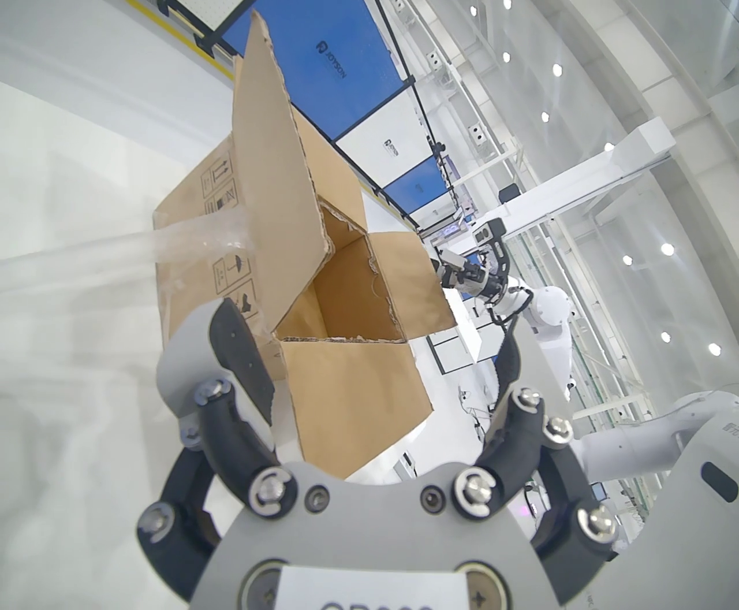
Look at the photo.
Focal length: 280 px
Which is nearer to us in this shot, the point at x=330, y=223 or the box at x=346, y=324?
The point at x=330, y=223

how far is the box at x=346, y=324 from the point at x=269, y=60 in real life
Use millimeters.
422 mm

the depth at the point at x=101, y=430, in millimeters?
221 mm

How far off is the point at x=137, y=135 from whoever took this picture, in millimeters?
1063 mm

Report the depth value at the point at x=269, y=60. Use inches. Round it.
7 in

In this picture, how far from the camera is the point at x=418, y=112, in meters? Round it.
3.01 m

